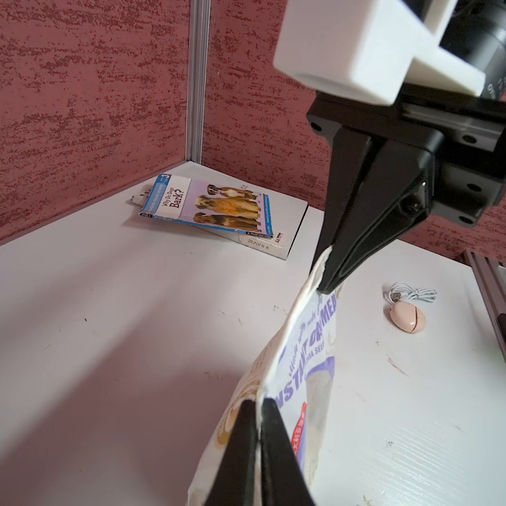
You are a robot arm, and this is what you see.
1. Moving forward 2 cm along where it's aimed, does the hand stay short of the white pouch?
Yes.
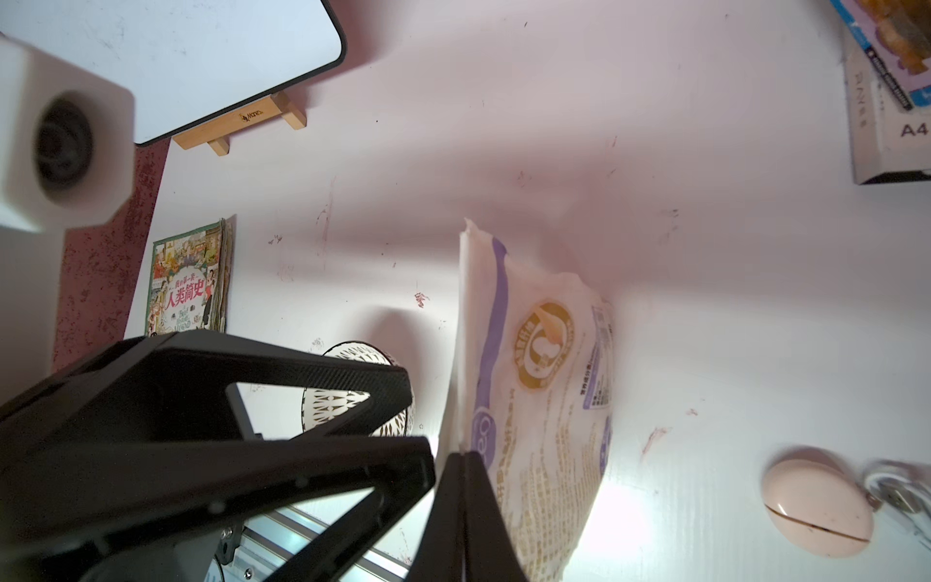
2. Moving forward 10 cm along where it's aimed, does the hand stay short of the white pouch?
No.
